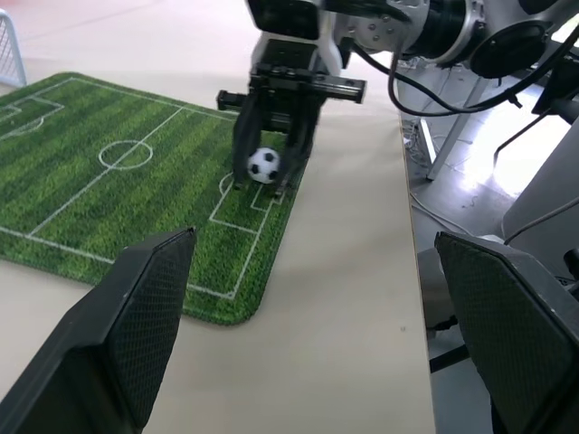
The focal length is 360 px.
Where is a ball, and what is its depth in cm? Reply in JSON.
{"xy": [263, 165], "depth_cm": 21.1}
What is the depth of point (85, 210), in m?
0.186
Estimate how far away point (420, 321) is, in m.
0.174
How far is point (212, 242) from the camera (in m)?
0.184
